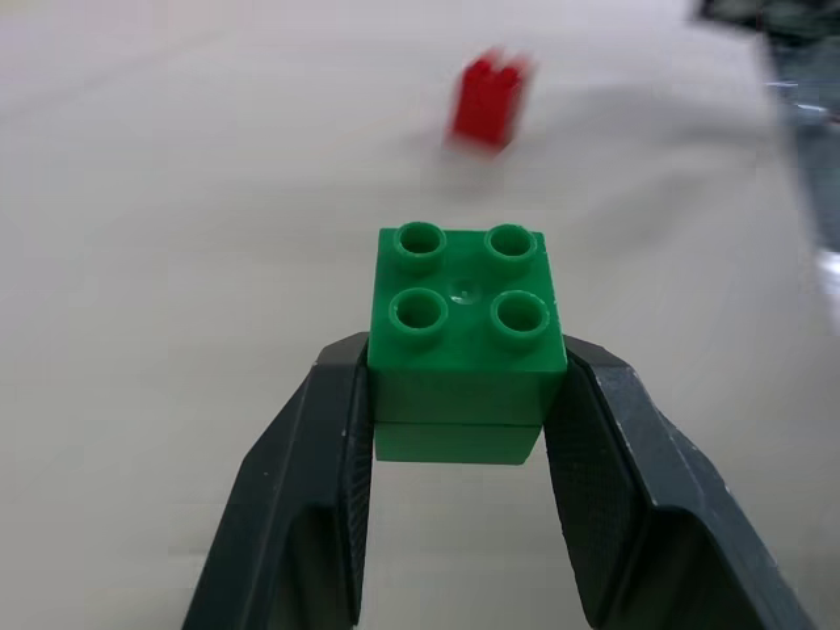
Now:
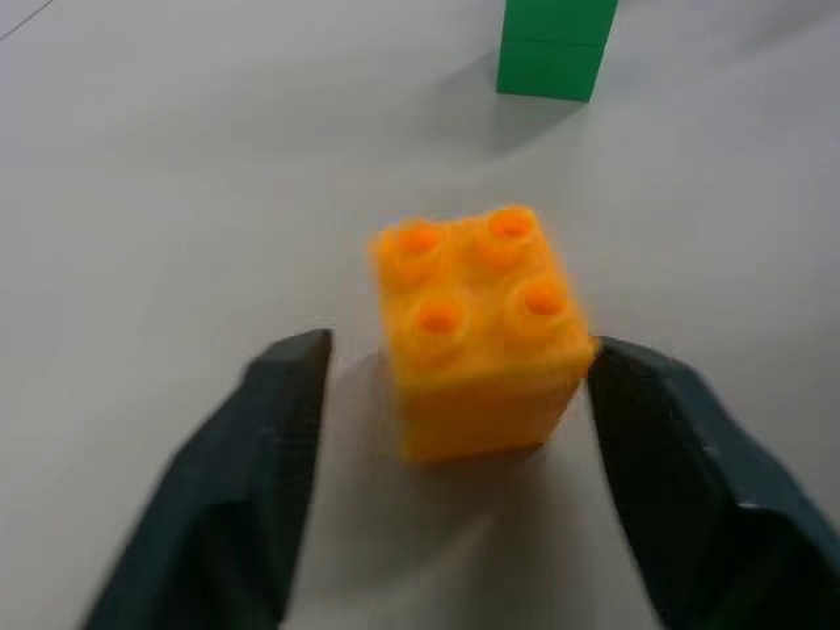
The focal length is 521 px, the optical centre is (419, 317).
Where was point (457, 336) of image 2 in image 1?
moved
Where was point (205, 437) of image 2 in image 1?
on the gripper
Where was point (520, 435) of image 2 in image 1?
moved
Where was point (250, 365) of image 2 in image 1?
on the gripper
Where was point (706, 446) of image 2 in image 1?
on the gripper
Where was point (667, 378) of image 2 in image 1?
on the gripper
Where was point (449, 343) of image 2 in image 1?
moved
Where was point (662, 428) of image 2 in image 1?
on the gripper
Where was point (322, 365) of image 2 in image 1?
on the gripper
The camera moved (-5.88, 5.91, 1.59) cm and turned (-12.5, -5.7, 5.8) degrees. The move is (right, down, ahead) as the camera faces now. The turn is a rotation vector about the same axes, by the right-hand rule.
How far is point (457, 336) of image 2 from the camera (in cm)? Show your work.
Match in image 1: it moved, so can't triangulate
Depth: about 8.3 cm
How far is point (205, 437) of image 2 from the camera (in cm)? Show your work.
Match in image 1: it moves with the camera, so can't triangulate
Depth: about 6.7 cm
